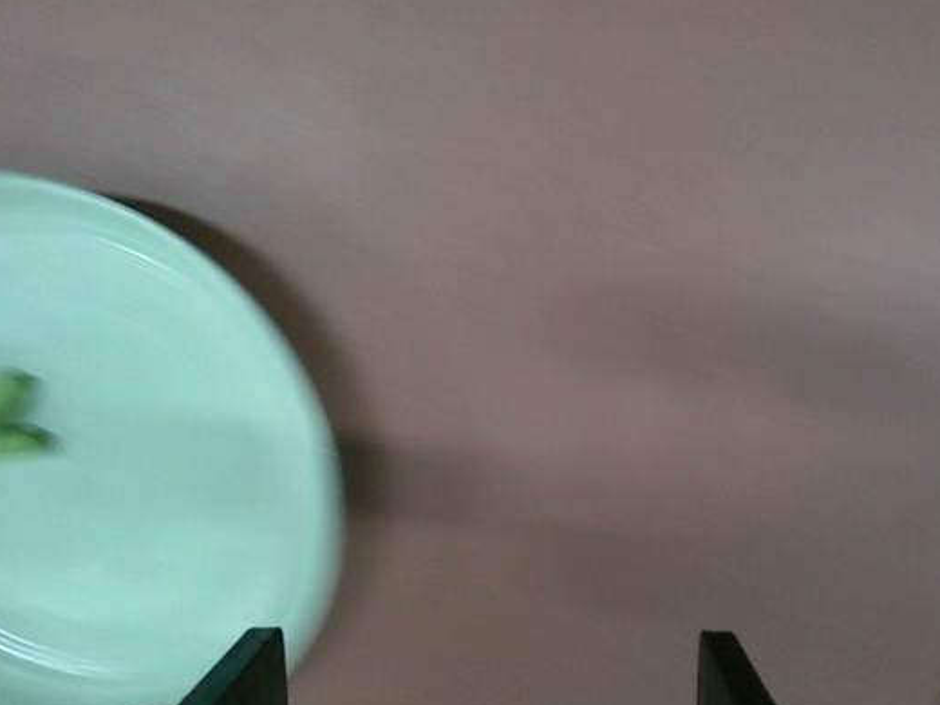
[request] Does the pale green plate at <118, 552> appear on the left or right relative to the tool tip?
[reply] Left.
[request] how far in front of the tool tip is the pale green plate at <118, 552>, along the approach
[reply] About 3.6 in.
